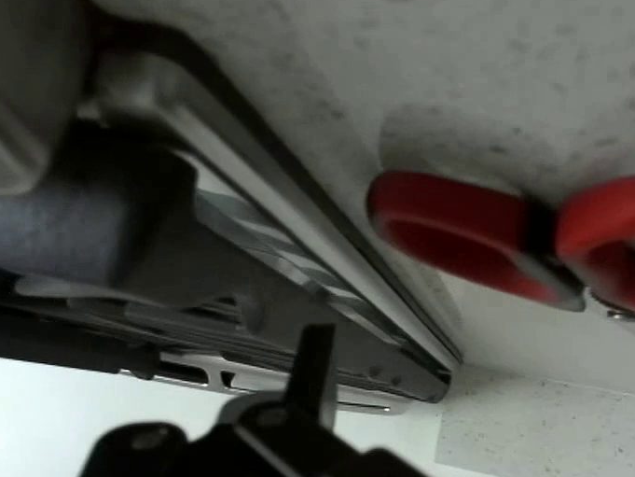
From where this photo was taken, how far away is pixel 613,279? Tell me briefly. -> The camera is 15.9 centimetres from pixel 613,279.
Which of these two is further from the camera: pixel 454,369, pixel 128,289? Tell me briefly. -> Pixel 454,369, I'd say.
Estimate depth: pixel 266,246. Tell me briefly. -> Looks like 19.5 centimetres.
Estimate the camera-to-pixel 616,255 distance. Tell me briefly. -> 15.5 centimetres or so.
